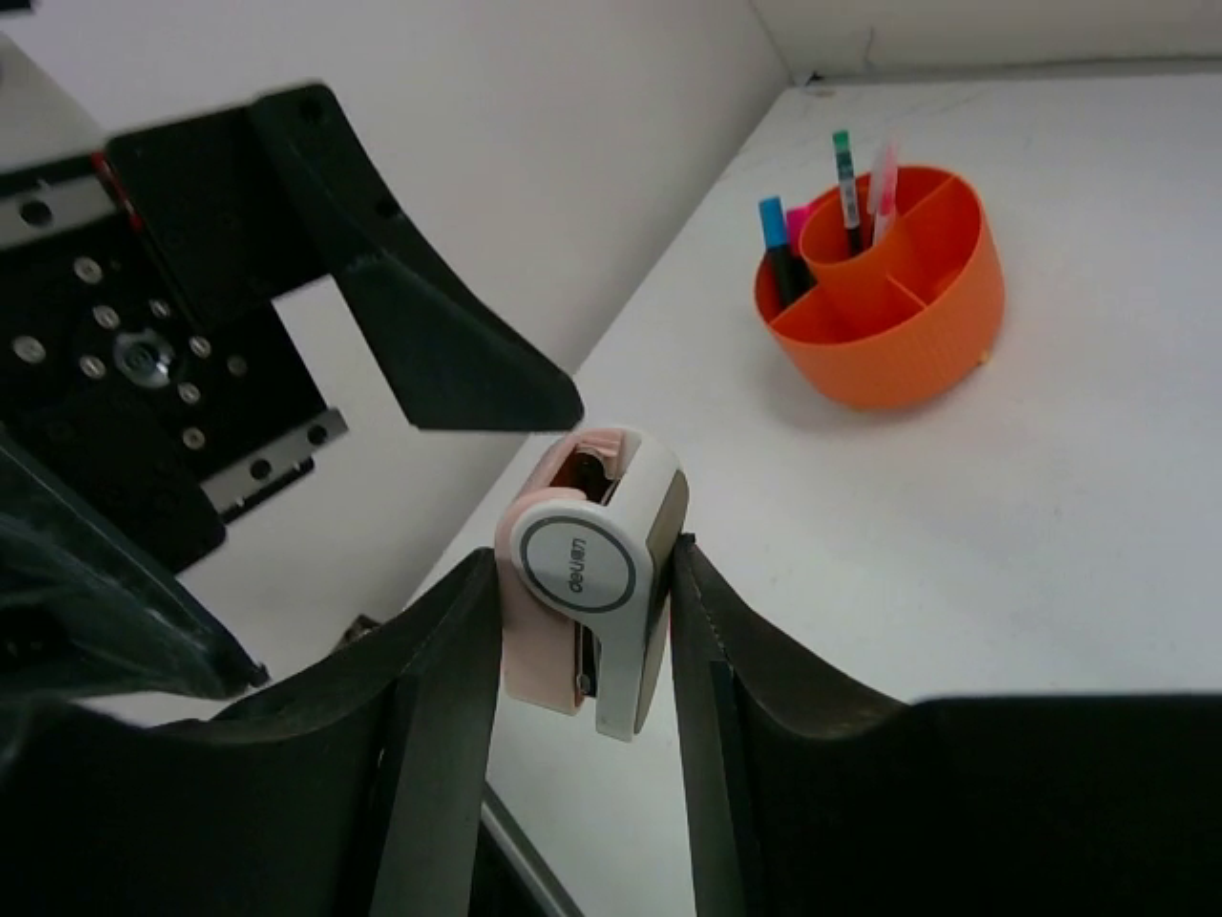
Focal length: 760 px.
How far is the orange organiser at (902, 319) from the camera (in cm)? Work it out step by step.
Actual span: about 14.0 cm
Opposite edges: (770, 329), (997, 257)
Span in pixels = sqrt((997 - 770)^2 + (329 - 257)^2) = 238 px
Depth = focal length * actual span / span in pixels = 760 * 14.0 / 238 = 44.7 cm
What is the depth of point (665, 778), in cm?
48.6
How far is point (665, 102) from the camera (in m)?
0.753
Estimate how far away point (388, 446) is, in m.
0.710
